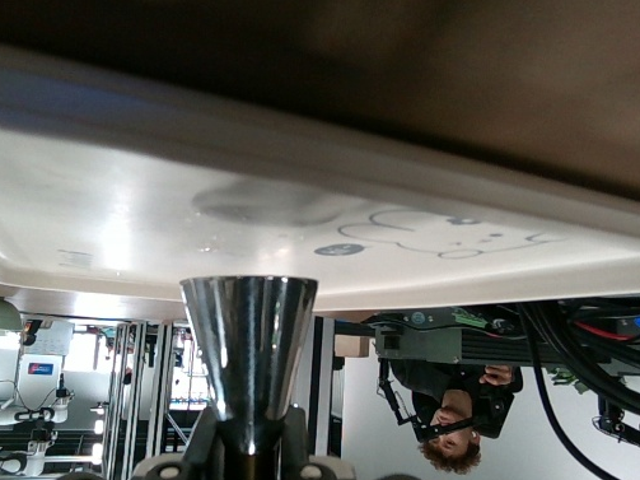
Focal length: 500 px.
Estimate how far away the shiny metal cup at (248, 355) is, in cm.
13.3
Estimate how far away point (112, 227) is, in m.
0.17
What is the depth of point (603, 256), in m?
0.16
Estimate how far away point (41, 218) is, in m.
0.16
